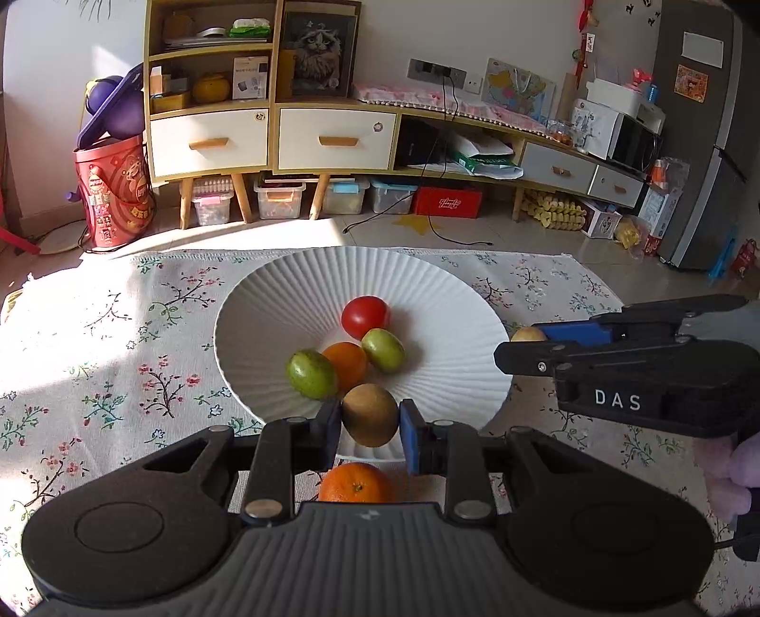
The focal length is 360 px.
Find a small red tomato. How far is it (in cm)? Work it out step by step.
Pixel: (365, 316)
Edge pixels: (342, 326), (387, 304)
Size in pixels = √((387 − 342)² + (326 − 304)²) = 50 px
Physical size ≈ 3.9 cm
Depth = focal length × physical size / size in pixels = 360 × 3.9 / 50 = 28.1 cm
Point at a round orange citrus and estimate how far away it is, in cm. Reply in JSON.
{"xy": [348, 363], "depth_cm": 23.0}
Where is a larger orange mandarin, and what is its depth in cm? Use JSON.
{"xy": [356, 483], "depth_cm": 16.6}
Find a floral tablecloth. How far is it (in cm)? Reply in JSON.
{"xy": [95, 361], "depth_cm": 22.5}
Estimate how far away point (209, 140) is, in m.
0.860
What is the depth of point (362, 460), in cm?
16.7
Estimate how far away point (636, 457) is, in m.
0.225
